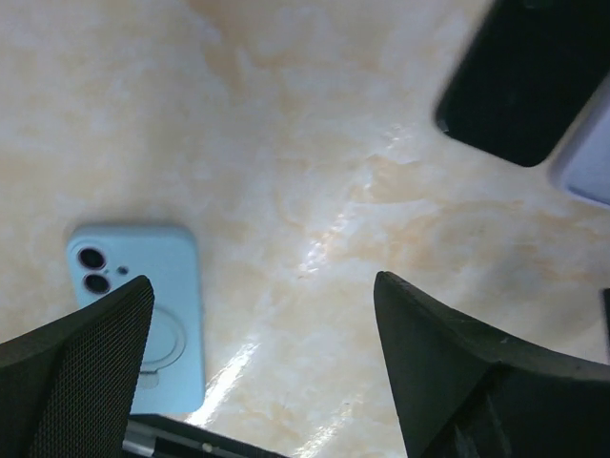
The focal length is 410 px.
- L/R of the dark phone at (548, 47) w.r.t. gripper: right
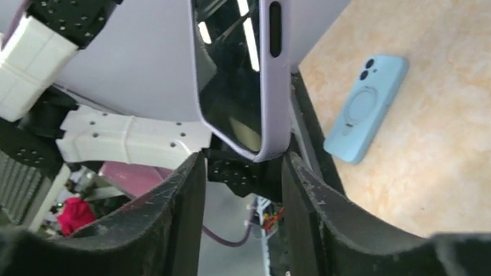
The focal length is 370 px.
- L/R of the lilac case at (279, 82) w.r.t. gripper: right
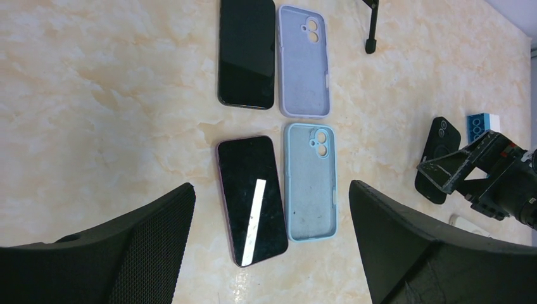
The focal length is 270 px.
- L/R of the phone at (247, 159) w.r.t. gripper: left
